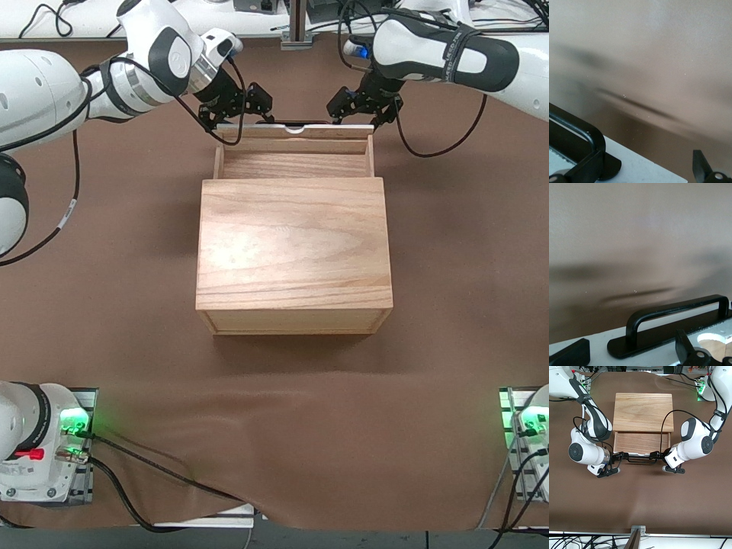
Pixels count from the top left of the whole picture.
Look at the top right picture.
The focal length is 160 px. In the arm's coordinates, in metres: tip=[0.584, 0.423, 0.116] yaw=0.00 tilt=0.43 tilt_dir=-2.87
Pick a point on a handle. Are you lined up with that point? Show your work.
Handle: pixel (568, 123)
Spot straight below the gripper: (679, 117)
Offset right in the image ~ -0.059 m
Offset up in the image ~ 0.039 m (measured in the arm's xy plane; from this camera angle, the point appears below the landing spot)
Image right, in the arm's axes = (cos(yaw), sin(yaw)) = (cos(0.00), sin(0.00)) = (1.000, 0.000)
Image up, in the arm's axes = (-sin(yaw), cos(yaw)) = (0.000, 1.000)
Move = offset right * image right + offset up * image up = -0.059 * (1.000, 0.000) + 0.039 * (0.000, 1.000) = (-0.059, 0.039) m
Target = tip + move = (0.584, 0.423) + (-0.059, 0.039) = (0.525, 0.462) m
Distance to move = sqrt((-0.059)**2 + 0.039**2) = 0.071 m
Lined up (within 0.02 m)? 0.071 >= 0.02, so no
